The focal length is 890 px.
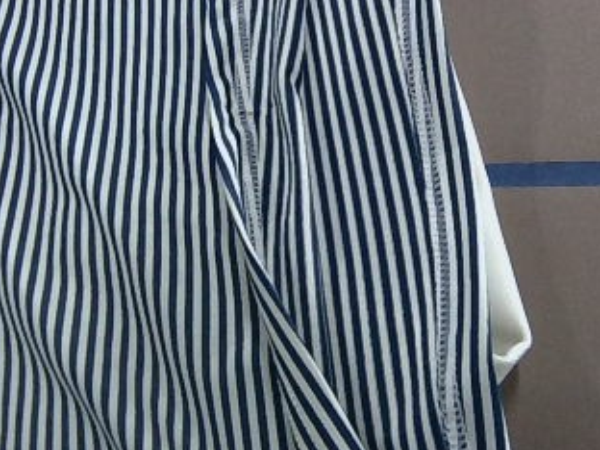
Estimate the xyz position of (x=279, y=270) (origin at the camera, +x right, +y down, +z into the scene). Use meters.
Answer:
(-0.007, 0.017, 0.334)

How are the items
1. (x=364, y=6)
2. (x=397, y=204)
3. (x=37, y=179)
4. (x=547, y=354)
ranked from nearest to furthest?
(x=547, y=354) < (x=397, y=204) < (x=364, y=6) < (x=37, y=179)

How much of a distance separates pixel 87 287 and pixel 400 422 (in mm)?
138

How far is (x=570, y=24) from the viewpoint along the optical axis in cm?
35.0

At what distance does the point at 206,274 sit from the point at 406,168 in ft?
0.28

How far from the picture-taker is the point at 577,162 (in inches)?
13.03

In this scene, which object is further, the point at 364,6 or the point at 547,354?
the point at 364,6

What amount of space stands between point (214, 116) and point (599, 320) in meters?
0.17

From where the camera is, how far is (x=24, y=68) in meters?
0.40

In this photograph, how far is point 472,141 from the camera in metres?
0.34

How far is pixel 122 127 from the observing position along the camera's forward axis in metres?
0.38

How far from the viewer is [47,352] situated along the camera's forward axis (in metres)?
0.35

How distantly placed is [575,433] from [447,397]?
47mm

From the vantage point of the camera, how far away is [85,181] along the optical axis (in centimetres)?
36.5

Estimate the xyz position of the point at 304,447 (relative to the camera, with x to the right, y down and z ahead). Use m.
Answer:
(0.002, 0.075, 0.305)

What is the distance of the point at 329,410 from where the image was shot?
30.4 centimetres

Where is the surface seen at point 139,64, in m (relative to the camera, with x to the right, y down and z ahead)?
(-0.071, -0.071, 0.392)

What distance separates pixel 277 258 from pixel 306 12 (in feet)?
0.36

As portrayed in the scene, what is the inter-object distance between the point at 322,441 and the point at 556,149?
0.14 metres

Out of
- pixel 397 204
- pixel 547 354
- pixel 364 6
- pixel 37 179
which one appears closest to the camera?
pixel 547 354

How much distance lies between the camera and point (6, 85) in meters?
0.40

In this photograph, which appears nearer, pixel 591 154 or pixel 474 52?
pixel 591 154

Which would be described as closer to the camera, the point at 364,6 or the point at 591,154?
the point at 591,154
